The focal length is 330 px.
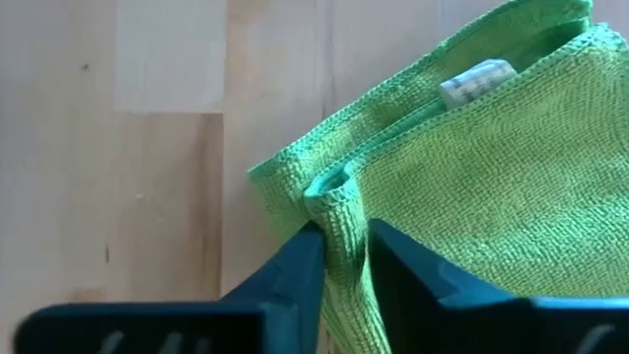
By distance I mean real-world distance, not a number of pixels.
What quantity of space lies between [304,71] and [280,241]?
0.071m

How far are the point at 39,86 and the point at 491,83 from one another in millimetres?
175

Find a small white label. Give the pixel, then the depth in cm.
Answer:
[475,79], 11.8 cm

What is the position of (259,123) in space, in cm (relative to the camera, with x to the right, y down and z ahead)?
(-2.3, -2.2, 13.5)

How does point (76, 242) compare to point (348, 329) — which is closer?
point (348, 329)

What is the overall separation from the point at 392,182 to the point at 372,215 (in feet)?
0.046

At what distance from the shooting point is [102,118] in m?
0.131

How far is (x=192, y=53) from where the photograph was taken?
13.5cm

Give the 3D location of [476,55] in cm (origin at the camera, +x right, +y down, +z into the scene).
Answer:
(6.3, -4.7, 12.6)

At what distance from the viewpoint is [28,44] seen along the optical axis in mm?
131

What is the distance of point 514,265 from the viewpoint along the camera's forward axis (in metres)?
0.120

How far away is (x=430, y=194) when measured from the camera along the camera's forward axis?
120 mm

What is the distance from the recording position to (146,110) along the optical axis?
0.133 m

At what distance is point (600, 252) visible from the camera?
12.3cm

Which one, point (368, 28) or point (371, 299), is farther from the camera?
point (368, 28)

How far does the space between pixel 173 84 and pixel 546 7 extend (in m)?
0.147

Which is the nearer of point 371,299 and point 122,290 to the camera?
point 371,299

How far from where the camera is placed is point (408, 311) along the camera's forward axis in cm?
7.1
